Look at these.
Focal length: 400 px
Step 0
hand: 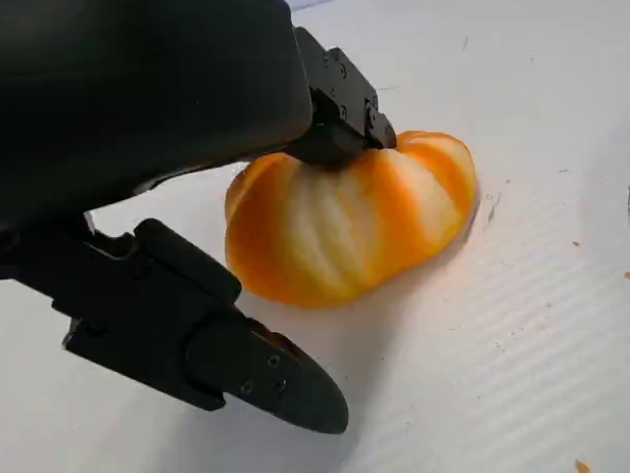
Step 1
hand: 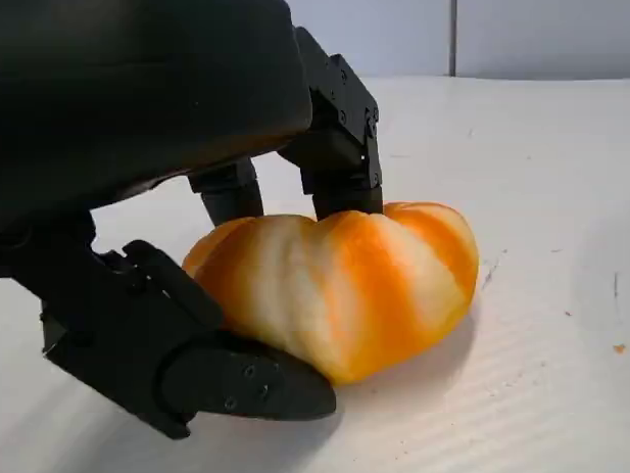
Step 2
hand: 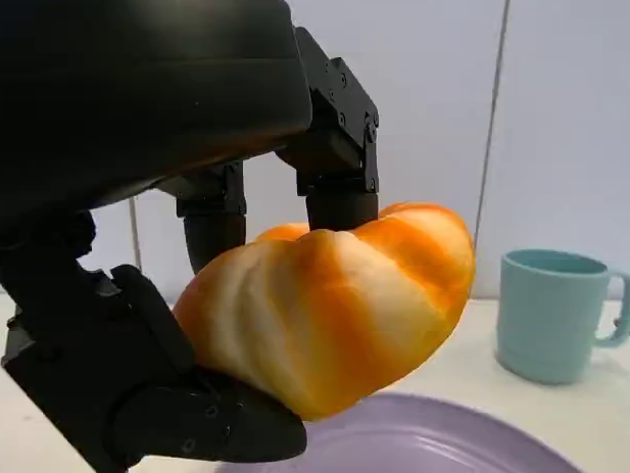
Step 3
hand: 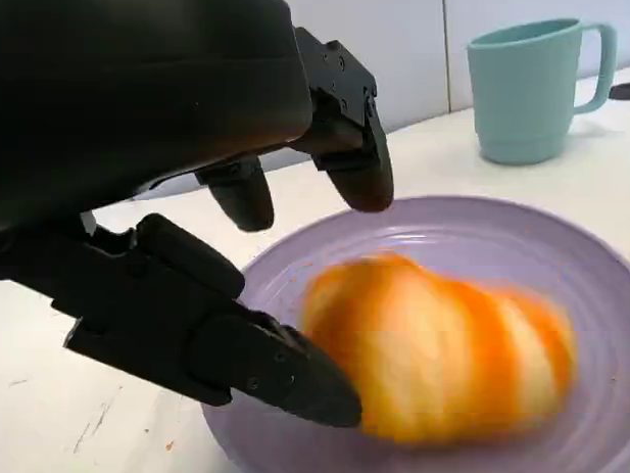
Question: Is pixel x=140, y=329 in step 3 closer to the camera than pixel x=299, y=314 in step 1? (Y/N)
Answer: Y

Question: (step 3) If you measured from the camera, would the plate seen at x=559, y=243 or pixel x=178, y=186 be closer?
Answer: the plate seen at x=559, y=243

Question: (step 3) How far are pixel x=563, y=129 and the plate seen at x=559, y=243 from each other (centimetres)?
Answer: 15.2 cm

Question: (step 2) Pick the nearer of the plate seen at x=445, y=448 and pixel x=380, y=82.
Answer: the plate seen at x=445, y=448

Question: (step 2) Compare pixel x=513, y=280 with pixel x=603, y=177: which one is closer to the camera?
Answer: pixel x=513, y=280

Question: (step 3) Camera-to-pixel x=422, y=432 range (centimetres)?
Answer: 13.3 cm

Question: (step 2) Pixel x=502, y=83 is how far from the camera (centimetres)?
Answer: 40.4 cm

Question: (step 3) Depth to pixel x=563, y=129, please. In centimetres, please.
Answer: 31.3 cm

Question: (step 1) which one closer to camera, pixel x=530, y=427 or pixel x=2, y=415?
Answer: pixel x=530, y=427

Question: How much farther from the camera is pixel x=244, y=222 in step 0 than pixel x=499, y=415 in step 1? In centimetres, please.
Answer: 2.5 cm

